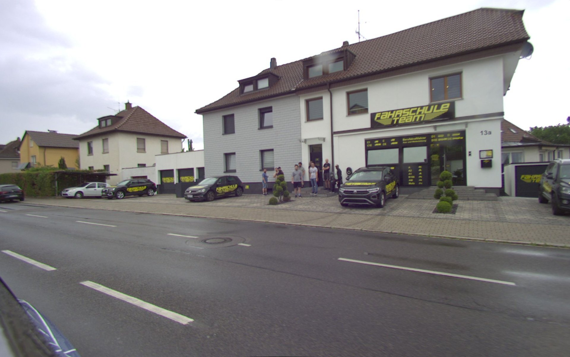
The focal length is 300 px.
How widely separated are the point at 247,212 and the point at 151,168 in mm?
19488

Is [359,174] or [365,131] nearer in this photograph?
[359,174]

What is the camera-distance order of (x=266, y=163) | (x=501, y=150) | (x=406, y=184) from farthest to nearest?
(x=266, y=163)
(x=406, y=184)
(x=501, y=150)

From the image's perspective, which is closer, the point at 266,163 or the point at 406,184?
the point at 406,184

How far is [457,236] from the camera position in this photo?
7.29 meters

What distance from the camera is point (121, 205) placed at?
1849 cm

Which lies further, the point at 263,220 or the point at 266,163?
the point at 266,163

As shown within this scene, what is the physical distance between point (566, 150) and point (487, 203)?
27857mm

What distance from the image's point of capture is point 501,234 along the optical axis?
285 inches

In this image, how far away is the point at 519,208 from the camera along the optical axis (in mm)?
10076

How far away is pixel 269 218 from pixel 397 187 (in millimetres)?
6687

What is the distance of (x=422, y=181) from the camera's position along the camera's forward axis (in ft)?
49.4

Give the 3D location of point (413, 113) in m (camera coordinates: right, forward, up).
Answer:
(6.82, 15.12, 3.15)

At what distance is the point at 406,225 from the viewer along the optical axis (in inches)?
339

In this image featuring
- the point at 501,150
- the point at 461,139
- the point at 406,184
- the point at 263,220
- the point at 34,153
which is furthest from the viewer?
the point at 34,153

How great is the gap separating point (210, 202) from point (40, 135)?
47.2m

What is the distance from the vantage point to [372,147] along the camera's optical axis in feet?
53.9

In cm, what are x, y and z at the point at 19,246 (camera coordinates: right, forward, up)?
(-655, 743, -168)

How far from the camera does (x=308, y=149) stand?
18779mm

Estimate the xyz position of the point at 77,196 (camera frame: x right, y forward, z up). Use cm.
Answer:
(-1779, 2593, -159)

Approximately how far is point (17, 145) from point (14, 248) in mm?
70837

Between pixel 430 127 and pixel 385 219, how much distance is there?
750 centimetres

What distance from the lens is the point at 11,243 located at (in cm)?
767
